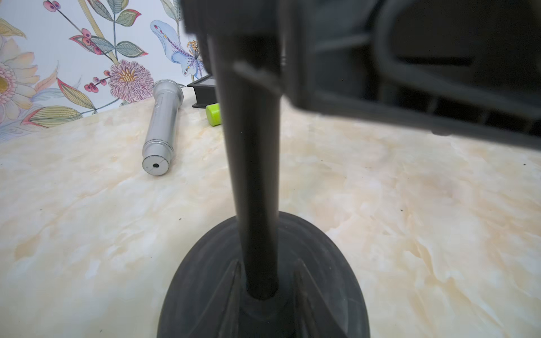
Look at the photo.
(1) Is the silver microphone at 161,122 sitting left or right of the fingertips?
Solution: Left.
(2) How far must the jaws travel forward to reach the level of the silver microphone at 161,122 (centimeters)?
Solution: About 18.2 centimeters.
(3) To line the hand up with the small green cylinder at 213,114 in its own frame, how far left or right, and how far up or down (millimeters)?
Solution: Left 83 millimeters and up 21 millimeters.
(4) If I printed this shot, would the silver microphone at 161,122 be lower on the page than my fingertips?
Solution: No.
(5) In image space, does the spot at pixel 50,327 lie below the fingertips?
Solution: Yes.
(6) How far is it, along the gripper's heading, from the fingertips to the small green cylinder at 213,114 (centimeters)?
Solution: About 23.0 centimeters.
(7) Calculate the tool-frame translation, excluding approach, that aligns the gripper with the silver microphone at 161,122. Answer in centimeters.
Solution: Left 13.9 centimeters and up 2.2 centimeters.
